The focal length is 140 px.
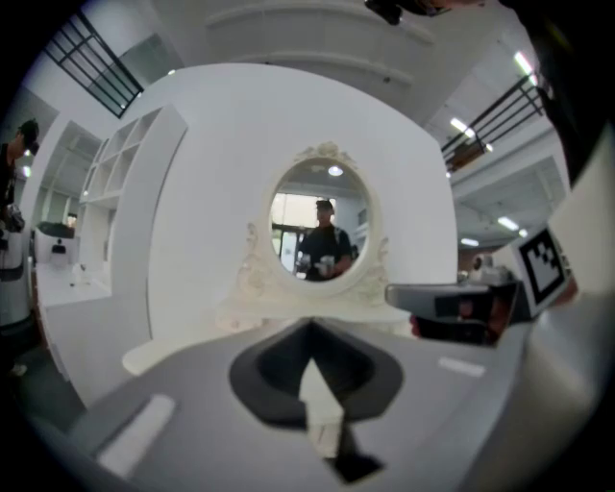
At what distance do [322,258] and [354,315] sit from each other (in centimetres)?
26.6

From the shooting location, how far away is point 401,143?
0.69m

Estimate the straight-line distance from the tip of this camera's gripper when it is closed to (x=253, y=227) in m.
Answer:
0.54

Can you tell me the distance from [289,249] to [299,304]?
0.764 ft

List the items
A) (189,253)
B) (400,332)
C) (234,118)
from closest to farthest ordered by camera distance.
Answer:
(400,332) → (189,253) → (234,118)

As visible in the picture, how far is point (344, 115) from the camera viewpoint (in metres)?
0.68

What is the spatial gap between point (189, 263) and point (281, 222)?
48.6 cm

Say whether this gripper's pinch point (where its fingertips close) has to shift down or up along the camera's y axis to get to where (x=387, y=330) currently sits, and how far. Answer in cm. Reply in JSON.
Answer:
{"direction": "down", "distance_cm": 25.7}

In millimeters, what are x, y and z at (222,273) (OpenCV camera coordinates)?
(-373, 119, 570)

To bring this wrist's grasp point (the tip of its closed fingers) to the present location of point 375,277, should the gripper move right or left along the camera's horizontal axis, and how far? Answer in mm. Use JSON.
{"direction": "right", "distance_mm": 281}

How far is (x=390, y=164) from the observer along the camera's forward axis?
662mm

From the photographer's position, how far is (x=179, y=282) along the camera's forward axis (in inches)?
22.36

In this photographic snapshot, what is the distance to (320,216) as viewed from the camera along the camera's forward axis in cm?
64.2

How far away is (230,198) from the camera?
607 mm

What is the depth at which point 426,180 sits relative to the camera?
2.238 feet

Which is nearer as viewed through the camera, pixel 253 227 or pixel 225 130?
pixel 253 227

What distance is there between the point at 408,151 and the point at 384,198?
43.3 cm

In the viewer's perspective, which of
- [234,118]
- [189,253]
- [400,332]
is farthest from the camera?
[234,118]

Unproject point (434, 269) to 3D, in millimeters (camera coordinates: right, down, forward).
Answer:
(679, 126, 629)

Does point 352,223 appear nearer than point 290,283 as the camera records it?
No

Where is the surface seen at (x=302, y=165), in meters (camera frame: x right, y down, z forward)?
(-0.029, -0.378, 0.629)

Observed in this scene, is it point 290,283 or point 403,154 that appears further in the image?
point 403,154

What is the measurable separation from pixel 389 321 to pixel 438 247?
1.765 ft

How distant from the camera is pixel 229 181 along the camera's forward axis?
618mm

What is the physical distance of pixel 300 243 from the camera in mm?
623

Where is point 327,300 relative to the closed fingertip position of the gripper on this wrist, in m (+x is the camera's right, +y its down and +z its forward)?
(0.069, 0.170, 0.462)

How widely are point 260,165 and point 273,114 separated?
15.22 inches
